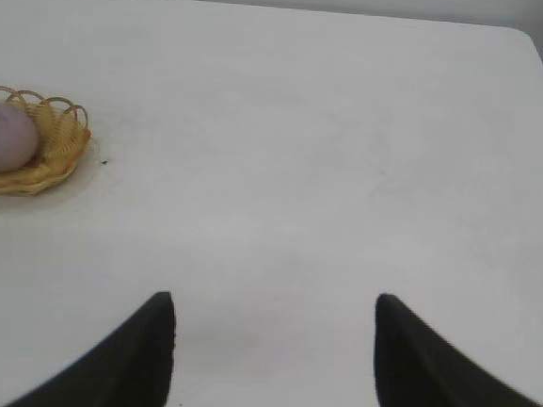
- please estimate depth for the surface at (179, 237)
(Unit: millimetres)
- 403mm.
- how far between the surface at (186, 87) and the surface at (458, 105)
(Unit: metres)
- 0.298m.
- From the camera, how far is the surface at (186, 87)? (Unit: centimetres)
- 53.7cm.
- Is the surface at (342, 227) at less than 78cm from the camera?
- Yes.
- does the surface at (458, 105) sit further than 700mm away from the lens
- No.
